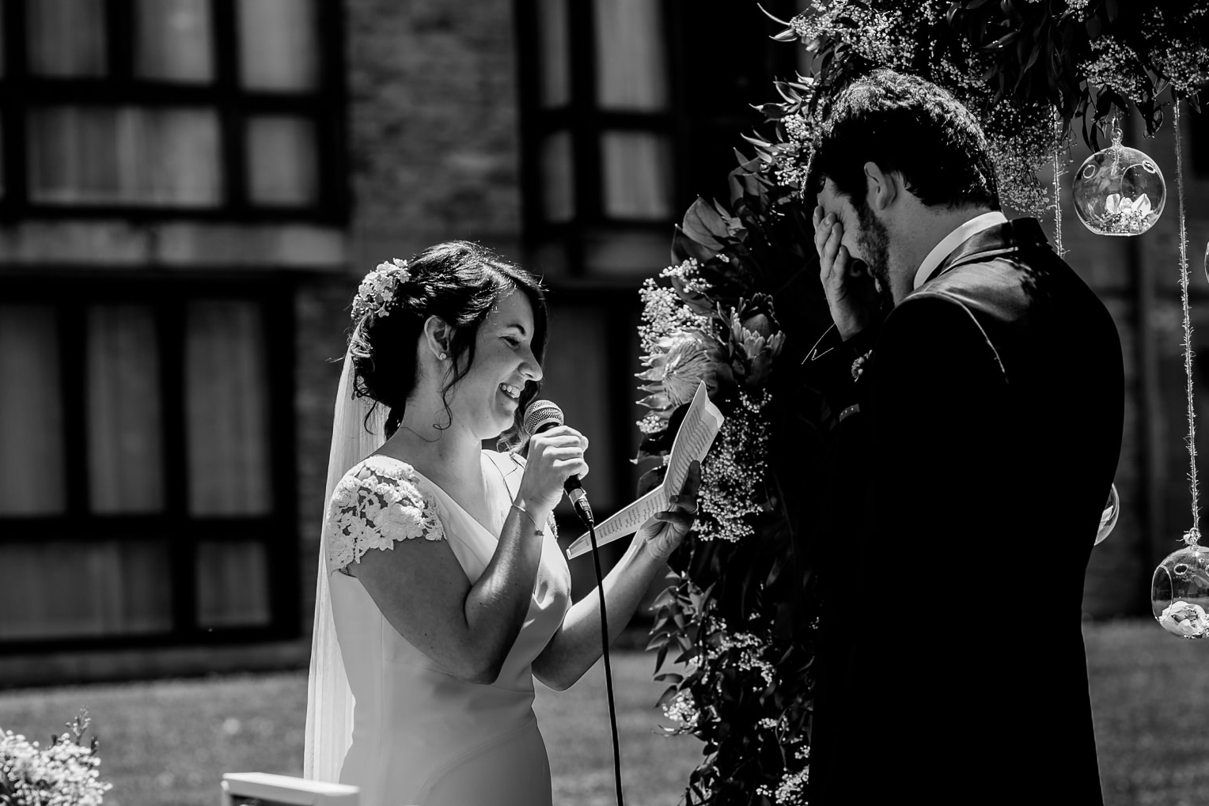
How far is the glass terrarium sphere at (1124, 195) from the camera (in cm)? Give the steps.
Endpoints: (1072, 189), (1165, 189)
Real size ≈ 19.6 cm
Apparent size = 1165 − 1072 = 93 px
Focal length ≈ 1700 px
Depth = focal length × real size ÷ apparent size = 1700 × 19.6 ÷ 93 = 358.3 cm
